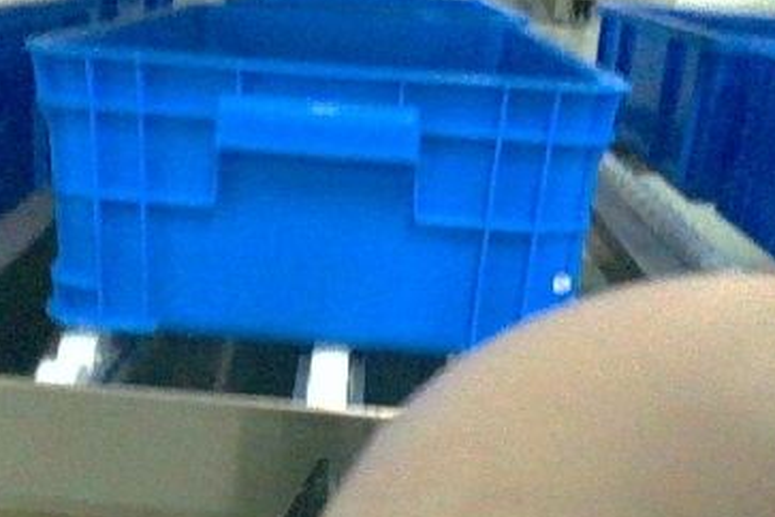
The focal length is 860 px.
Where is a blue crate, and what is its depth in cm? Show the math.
Pixel: (293, 161)
Edges: (51, 148), (595, 184)
Span in pixels = √((595 - 51)² + (184 - 148)²) = 545 px
Physical span ≈ 29.7 cm
Distance = focal length × physical span / span in pixels = 860 × 29.7 / 545 = 46.9 cm
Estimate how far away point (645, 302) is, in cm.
8.2
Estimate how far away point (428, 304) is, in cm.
49.5
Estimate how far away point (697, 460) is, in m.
0.065
